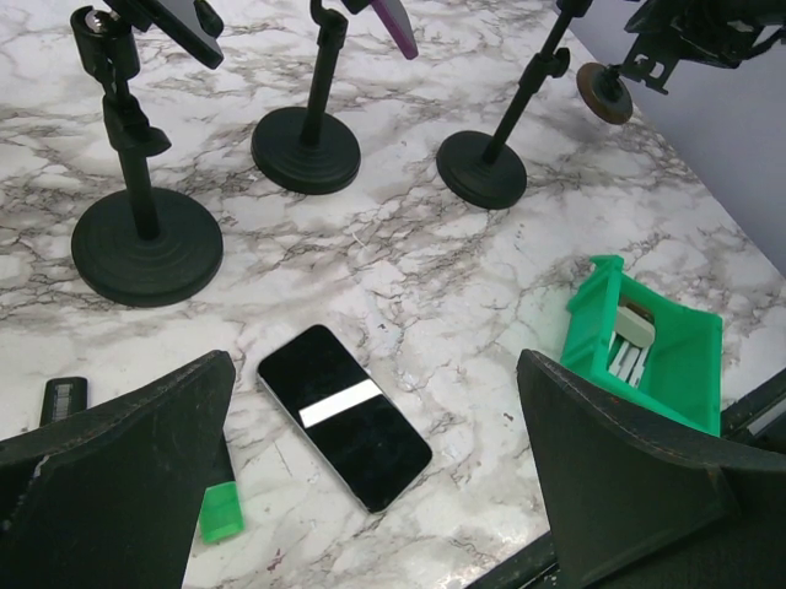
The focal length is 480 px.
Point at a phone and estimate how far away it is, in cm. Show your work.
Position in the image: (321, 385)
Endpoints: (286, 344), (405, 487)
Size in pixels = sqrt((405 - 286)^2 + (487 - 344)^2) = 186 px
True size: about 14.4 cm
Depth = focal length * true size / size in pixels = 480 * 14.4 / 186 = 37.2 cm
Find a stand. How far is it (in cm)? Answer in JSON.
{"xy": [145, 244], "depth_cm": 38.0}
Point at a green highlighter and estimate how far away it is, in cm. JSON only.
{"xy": [219, 515], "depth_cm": 30.9}
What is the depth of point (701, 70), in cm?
70.9
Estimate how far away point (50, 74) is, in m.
0.458
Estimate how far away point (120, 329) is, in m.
0.362
